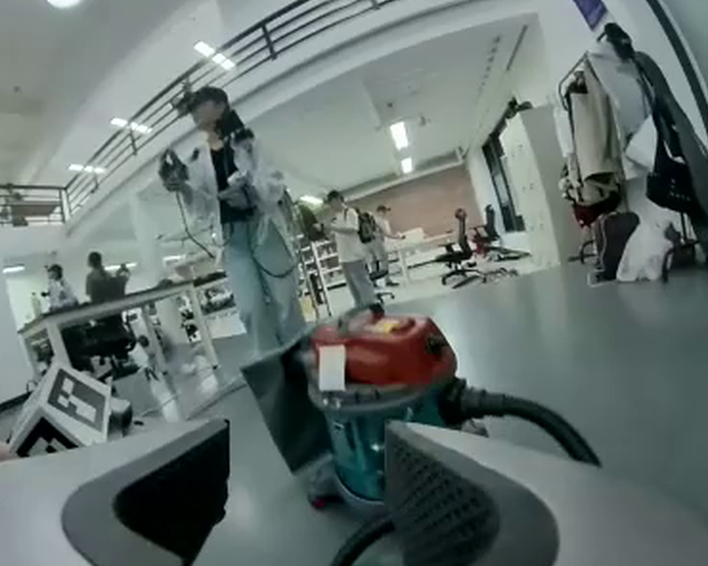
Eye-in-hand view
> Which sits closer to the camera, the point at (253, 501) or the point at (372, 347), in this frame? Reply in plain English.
The nearer one is the point at (372, 347).
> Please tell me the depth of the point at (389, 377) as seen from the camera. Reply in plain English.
Around 1.7 ft.
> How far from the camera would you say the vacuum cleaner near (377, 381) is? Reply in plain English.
The camera is 1.7 ft from the vacuum cleaner near (377, 381).
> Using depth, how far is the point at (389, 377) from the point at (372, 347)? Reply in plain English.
approx 0.2 ft
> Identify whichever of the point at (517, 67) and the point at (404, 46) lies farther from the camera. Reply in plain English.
Looks like the point at (517, 67).
